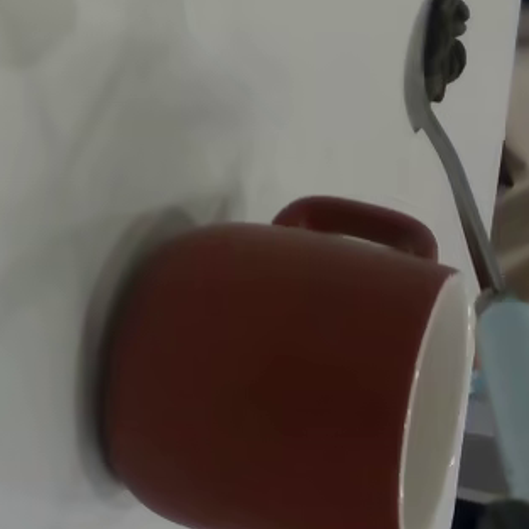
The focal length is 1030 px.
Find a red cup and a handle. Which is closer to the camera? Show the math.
Red cup: at (288, 372), depth ≈ 26.9 cm
Handle: at (328, 215), depth ≈ 35.7 cm
Depths: 26.9 < 35.7
Closer to the camera: red cup
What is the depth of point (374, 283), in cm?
27.9
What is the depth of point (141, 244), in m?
0.310
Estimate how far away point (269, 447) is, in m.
0.271
